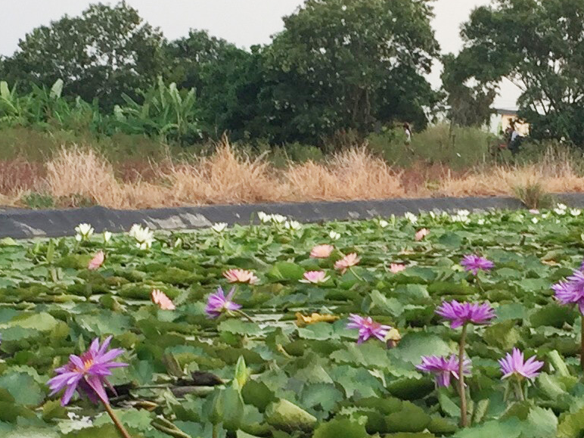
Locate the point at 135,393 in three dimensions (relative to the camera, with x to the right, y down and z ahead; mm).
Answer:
(-252, 287, 1718)

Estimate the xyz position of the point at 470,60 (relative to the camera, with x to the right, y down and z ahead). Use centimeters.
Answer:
(435, -391, 2440)

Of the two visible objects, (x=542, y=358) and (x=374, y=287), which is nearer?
(x=542, y=358)

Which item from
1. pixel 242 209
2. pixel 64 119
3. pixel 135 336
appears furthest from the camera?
pixel 64 119

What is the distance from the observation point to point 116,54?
4000 centimetres

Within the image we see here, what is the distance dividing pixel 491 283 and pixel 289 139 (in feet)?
62.8

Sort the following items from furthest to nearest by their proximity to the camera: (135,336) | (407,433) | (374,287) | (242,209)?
1. (242,209)
2. (374,287)
3. (135,336)
4. (407,433)

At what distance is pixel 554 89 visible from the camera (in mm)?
23727

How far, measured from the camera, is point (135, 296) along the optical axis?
3.06m

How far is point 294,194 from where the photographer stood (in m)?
9.33

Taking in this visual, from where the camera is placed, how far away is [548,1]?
23.9 m

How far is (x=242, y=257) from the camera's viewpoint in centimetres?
400

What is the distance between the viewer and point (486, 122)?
32.1 metres

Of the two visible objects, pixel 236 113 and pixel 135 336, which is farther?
pixel 236 113

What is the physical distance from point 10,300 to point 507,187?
332 inches

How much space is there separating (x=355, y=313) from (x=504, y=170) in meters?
10.2

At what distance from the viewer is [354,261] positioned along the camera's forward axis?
3.12 m

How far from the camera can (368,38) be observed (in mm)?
20668

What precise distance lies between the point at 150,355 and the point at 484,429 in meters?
0.71

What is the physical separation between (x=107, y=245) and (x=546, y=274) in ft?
7.40

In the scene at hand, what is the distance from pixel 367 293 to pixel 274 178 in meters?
7.46

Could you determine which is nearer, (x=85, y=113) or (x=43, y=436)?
(x=43, y=436)

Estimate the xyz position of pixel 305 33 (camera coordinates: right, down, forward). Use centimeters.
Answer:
(28, -384, 2103)
